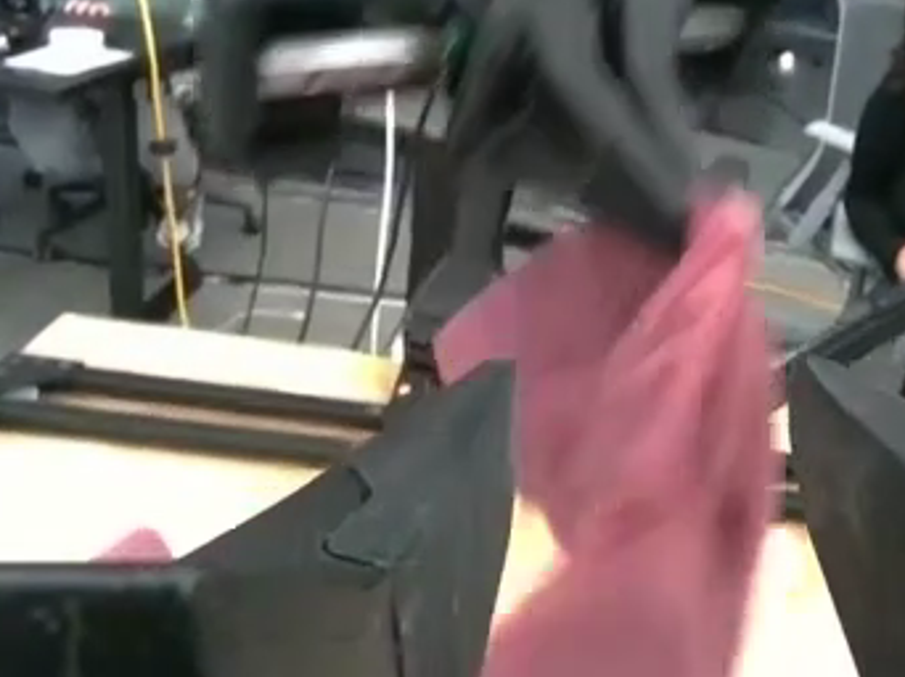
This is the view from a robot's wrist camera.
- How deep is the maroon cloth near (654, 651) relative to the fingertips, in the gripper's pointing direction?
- 4 centimetres
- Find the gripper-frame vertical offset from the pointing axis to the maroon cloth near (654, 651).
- down by 8 centimetres
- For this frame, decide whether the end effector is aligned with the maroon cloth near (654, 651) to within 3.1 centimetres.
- no
